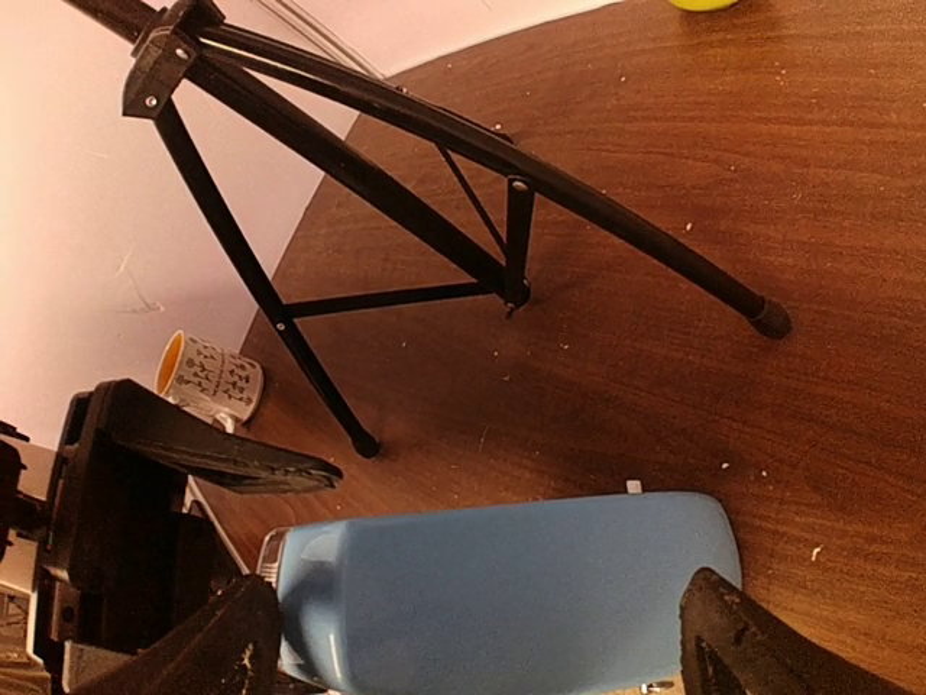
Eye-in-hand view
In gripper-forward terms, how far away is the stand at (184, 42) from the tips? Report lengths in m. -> 0.113 m.
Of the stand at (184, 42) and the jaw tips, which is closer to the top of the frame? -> The stand at (184, 42).
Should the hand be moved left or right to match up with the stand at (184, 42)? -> Left.
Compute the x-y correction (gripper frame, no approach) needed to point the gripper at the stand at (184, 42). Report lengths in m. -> 0.112 m left and 0.136 m up.
